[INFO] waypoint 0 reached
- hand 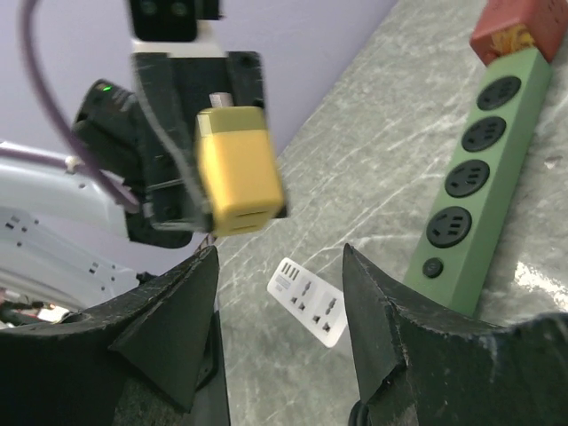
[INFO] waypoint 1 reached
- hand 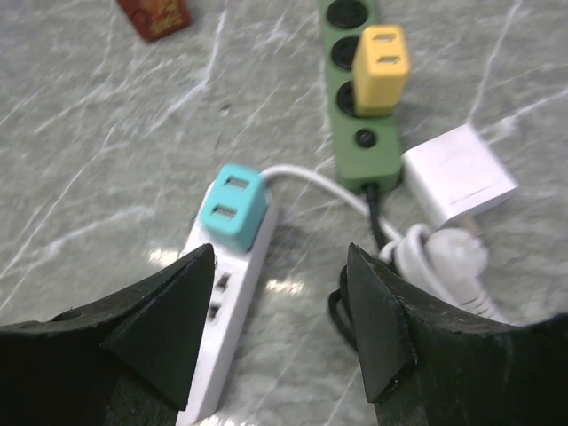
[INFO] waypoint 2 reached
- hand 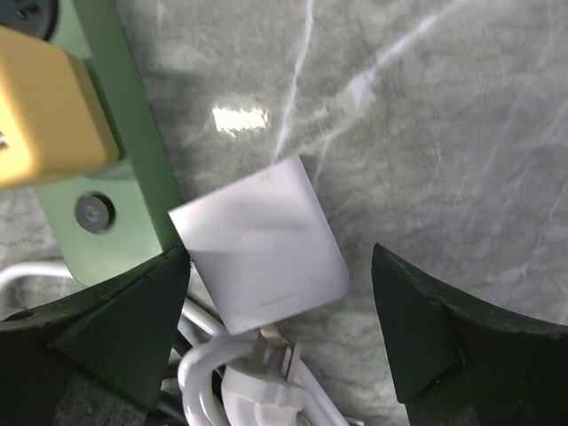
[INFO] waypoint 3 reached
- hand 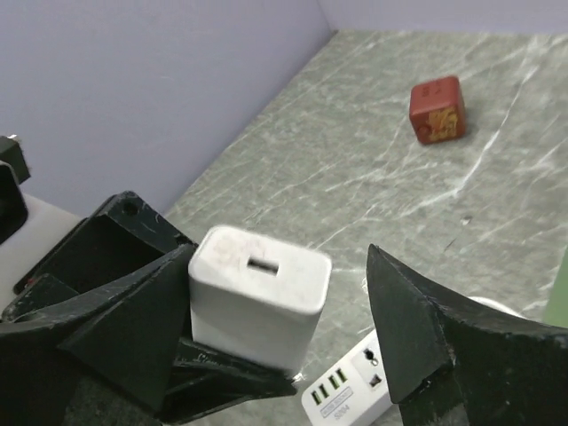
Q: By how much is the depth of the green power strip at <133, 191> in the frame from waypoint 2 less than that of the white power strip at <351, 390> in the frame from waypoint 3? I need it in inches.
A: 6.7
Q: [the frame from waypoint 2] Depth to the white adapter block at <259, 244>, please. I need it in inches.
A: 5.1
